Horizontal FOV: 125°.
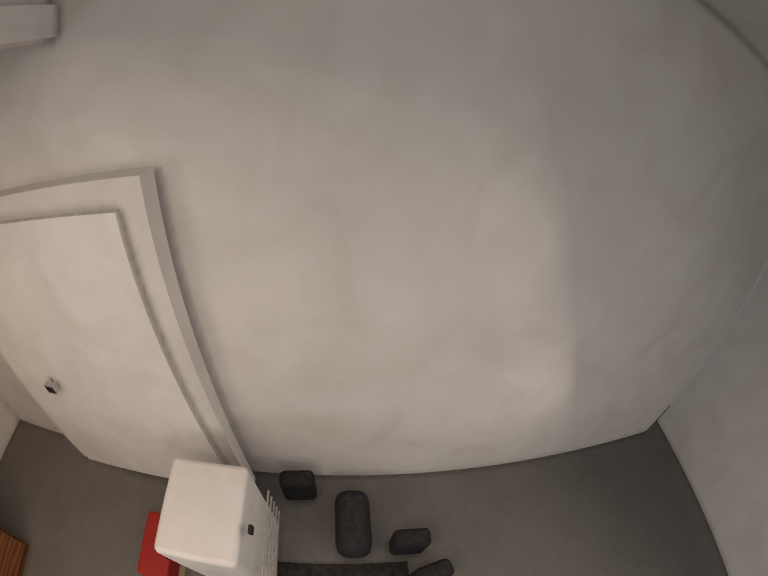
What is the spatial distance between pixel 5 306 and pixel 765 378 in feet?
15.60

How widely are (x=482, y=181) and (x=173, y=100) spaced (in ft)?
3.25

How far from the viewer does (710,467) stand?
6.013 feet

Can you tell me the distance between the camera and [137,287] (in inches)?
38.63

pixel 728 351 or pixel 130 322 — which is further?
pixel 728 351

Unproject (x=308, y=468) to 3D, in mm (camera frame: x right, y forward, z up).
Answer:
(-507, 2116, -1213)

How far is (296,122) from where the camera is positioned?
90.4cm

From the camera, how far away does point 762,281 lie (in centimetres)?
158.3

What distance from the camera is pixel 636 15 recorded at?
27.36 inches

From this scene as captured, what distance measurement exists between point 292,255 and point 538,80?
0.98 m

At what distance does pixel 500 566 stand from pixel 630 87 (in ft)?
8.61

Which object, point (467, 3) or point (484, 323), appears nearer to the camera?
point (467, 3)

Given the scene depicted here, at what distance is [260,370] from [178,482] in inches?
26.07

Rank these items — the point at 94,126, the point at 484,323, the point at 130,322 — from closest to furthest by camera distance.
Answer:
the point at 94,126 < the point at 130,322 < the point at 484,323

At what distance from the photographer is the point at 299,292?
125.6 centimetres

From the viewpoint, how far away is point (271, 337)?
1377 millimetres

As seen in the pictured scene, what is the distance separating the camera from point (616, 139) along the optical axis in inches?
38.27

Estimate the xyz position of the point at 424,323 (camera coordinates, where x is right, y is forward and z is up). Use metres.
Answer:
(0.162, 1.395, -0.142)

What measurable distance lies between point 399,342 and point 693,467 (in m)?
3.16

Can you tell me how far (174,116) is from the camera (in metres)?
0.83

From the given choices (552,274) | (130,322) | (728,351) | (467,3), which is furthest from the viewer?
(728,351)

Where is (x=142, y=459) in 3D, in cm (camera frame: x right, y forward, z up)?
(-157.9, 173.0, -112.1)

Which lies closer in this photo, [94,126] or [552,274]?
[94,126]
